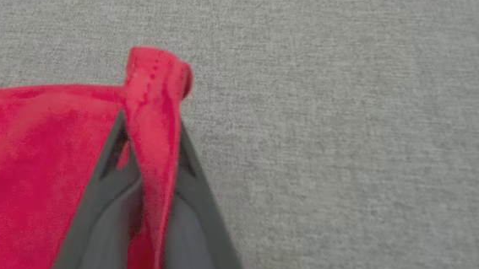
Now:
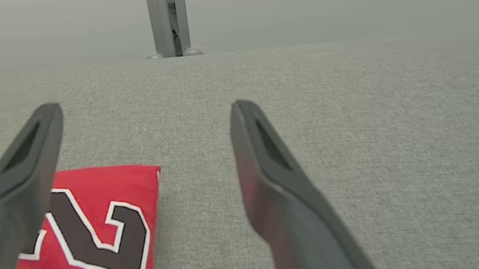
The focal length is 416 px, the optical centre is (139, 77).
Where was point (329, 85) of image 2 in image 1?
[394, 2]
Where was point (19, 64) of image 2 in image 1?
out of view
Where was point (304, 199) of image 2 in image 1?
on the gripper
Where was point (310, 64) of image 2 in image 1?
out of view
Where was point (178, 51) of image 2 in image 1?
out of view
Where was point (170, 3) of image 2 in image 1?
out of view
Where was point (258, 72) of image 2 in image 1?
out of view
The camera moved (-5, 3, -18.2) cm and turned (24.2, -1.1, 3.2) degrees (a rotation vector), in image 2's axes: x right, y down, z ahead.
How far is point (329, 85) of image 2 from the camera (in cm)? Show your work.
Same point in image 1: (394, 2)
Lens distortion: small
Without the rotation = (394, 2) rotated by (-24.2, 1.1, -3.2) degrees = (407, 166)
Disparity in y = 166 - 85 = 81 px
Pixels from centre = 166 - 77 = 89 px
Depth = (focal length * move down - pixels from centre * move ahead) / disparity = (416 * 3 - 89 * (-18.2)) / 81 = (1248 - (-1619.8)) / 81 = 2867.8 / 81 = 35.4 cm
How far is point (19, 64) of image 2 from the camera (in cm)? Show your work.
Same point in image 1: out of view, so can't triangulate
Estimated depth ≈ 81.3 cm
